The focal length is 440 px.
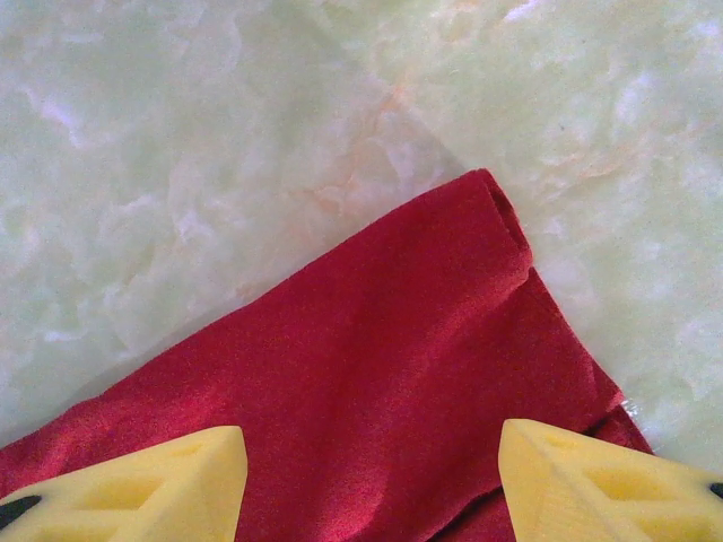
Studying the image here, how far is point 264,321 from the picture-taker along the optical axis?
17.5cm

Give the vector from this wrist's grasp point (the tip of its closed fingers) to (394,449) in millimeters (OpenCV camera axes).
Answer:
(10, 32, 75)

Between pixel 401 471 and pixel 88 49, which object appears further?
pixel 88 49

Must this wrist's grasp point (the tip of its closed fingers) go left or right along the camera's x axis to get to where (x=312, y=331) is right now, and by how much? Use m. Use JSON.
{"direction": "left", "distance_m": 0.022}

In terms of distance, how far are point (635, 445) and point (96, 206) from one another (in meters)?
0.24

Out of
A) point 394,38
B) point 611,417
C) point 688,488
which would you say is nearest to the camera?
point 688,488

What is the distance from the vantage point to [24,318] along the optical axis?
196 mm

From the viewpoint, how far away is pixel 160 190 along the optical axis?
0.19 meters

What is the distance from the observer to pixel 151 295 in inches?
7.44

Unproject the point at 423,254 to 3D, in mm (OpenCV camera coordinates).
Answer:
(21, -6, 157)

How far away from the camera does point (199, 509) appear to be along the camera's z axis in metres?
0.07

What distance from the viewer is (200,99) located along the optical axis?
0.19 metres

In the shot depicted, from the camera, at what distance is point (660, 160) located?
0.17 metres

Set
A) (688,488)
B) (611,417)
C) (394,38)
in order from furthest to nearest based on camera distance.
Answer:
(394,38)
(611,417)
(688,488)

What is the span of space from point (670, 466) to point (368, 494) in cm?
12.2

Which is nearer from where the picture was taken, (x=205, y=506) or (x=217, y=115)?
(x=205, y=506)

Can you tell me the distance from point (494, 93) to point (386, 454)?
14.7 centimetres

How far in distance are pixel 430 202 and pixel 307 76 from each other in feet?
0.26

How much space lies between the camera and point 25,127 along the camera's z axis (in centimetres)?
19.6

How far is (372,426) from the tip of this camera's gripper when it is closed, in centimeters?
8.1

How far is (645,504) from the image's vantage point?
2.33 inches

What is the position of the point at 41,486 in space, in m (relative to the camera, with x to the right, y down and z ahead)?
(-0.050, 0.033, 0.068)

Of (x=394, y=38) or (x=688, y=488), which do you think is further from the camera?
(x=394, y=38)

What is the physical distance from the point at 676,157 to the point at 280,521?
0.21 m

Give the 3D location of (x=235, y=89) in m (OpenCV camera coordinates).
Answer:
(-0.055, -0.077, 0.185)

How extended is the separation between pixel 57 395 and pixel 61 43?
6.20 inches

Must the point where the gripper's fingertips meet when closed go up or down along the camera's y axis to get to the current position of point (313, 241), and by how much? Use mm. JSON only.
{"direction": "up", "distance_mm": 49}
